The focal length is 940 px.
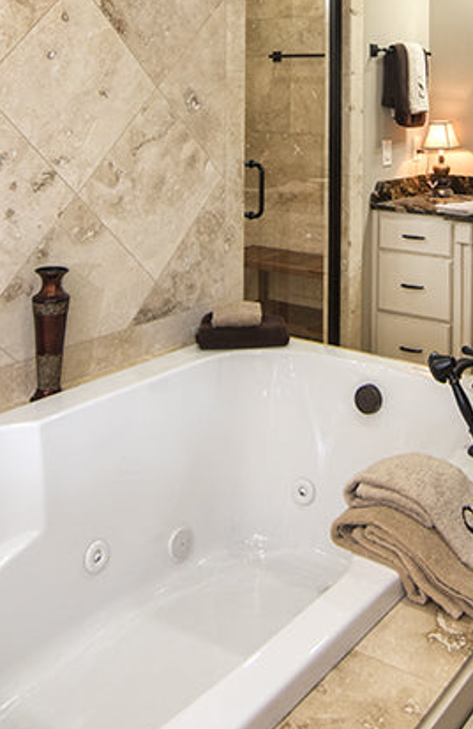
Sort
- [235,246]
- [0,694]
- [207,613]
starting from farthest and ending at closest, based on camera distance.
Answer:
[235,246] > [207,613] > [0,694]

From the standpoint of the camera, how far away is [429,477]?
5.71 feet

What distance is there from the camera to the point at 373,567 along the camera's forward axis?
1689 mm

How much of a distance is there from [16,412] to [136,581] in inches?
21.9

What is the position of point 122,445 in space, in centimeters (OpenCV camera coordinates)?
(-31, 22, 258)

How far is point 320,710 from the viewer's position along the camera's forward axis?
1.39 metres

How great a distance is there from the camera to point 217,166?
3.17 metres

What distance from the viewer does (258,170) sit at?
4326 mm

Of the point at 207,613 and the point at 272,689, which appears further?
the point at 207,613

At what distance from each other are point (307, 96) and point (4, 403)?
226 cm

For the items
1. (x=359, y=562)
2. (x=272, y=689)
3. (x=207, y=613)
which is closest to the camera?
(x=272, y=689)

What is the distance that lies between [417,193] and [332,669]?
11.6 feet

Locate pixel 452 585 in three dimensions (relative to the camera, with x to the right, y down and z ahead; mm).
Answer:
(369, 376, 1600)

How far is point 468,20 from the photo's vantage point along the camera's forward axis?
4.53 meters

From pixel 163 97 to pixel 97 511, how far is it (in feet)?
4.24

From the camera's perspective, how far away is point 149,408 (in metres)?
2.69

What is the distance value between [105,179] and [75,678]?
137cm

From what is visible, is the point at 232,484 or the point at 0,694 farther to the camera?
the point at 232,484

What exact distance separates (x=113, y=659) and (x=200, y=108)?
5.66 feet

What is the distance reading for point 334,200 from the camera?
4.28 metres

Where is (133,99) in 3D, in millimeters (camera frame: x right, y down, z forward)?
(-307, -790, 2795)

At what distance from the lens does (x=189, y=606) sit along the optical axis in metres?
2.54

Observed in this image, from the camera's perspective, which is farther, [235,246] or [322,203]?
[322,203]
